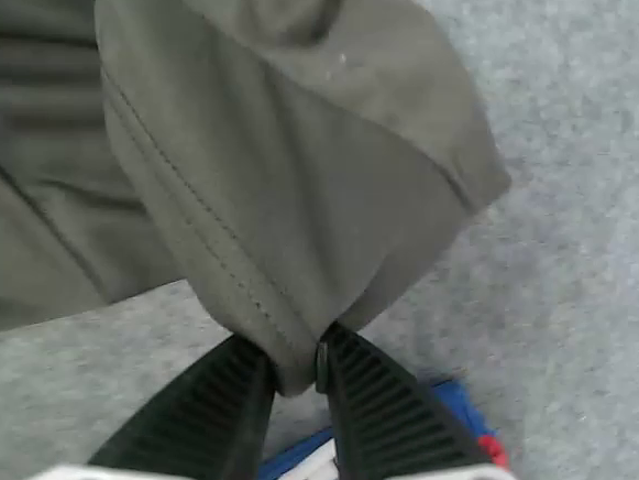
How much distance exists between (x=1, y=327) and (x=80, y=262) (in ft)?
0.184

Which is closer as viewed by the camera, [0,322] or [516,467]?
[0,322]

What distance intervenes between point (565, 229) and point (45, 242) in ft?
0.834

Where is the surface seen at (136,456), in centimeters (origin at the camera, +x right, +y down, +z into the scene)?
(-2.9, 3.5, 8.1)

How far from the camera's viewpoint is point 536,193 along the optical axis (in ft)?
0.853

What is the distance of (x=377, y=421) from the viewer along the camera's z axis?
9.3 cm

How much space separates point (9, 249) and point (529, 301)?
25.6cm

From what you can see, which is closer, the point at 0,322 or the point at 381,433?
the point at 381,433

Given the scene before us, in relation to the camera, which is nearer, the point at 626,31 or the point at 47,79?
the point at 47,79

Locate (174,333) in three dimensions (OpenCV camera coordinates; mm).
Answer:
(-71, 45, 245)

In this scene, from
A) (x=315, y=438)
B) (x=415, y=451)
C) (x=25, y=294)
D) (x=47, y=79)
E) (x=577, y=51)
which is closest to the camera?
(x=415, y=451)

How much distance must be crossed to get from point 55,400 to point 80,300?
5.9 centimetres

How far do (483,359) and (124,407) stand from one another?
7.68 inches

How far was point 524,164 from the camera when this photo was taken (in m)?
0.254

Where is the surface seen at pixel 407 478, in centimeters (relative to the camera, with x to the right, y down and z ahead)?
(1.4, 3.7, 7.7)

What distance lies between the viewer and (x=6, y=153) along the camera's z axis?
0.192 meters

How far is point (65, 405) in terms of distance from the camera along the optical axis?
244 mm

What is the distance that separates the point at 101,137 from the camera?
0.196 meters

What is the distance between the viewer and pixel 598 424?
1.045ft

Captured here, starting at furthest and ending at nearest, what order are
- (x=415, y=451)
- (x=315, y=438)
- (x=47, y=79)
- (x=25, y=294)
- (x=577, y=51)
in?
(x=315, y=438) → (x=577, y=51) → (x=25, y=294) → (x=47, y=79) → (x=415, y=451)

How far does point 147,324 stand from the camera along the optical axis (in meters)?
0.241

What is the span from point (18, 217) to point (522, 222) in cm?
23.6

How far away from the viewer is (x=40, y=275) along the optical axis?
0.207 metres
